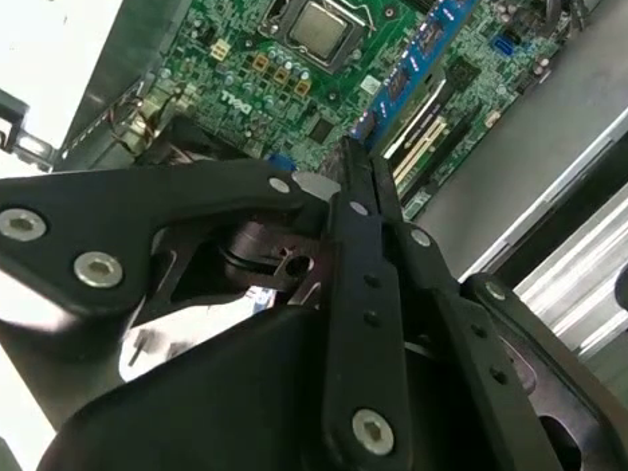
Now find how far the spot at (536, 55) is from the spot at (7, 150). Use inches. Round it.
14 inches
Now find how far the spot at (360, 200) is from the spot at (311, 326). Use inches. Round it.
2 inches
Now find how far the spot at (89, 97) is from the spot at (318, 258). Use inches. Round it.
9 inches
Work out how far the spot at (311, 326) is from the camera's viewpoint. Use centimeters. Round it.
9 centimeters
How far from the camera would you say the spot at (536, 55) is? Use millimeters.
382 millimeters
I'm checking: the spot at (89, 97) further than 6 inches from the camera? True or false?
True
